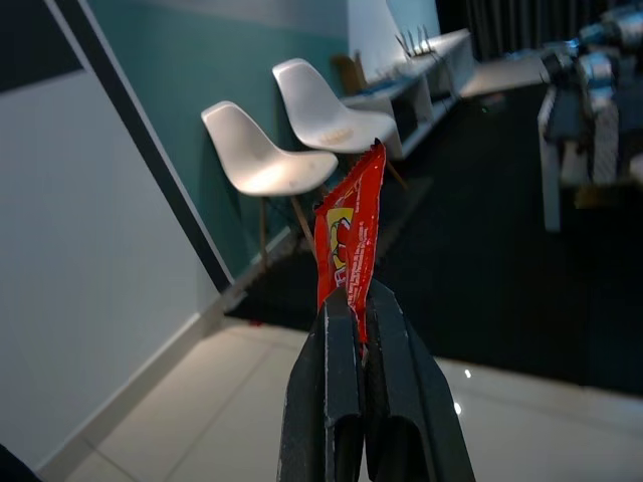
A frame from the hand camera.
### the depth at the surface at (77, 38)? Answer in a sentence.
The depth of the surface at (77, 38) is 45 in.

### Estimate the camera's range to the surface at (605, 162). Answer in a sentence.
The surface at (605, 162) sits 39 in from the camera.

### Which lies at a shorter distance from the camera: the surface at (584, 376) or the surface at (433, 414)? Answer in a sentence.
In the comparison between the surface at (584, 376) and the surface at (433, 414), the closer to the camera is the surface at (433, 414).

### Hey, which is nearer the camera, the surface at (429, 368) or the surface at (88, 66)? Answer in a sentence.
In the depth comparison of the surface at (429, 368) and the surface at (88, 66), the closer one is the surface at (429, 368).

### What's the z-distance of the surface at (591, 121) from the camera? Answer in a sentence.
The z-distance from the camera to the surface at (591, 121) is 42 in.

